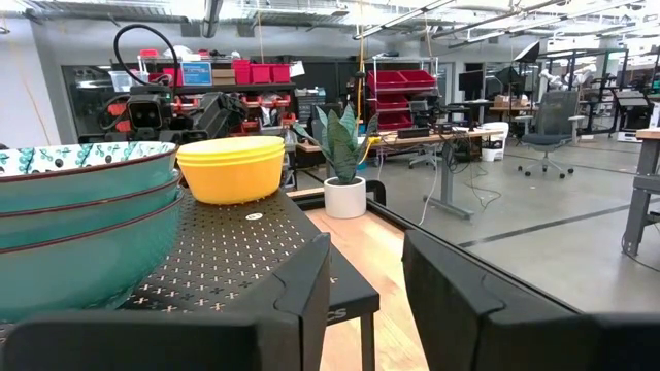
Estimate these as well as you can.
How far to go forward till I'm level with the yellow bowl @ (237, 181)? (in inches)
About 9.0 in.

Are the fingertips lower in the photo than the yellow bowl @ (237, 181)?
Yes.

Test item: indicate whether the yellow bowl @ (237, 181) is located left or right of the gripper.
Left.

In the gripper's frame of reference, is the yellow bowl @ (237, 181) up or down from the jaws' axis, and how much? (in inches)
Down: 2.3 in.

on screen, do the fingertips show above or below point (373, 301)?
Above.

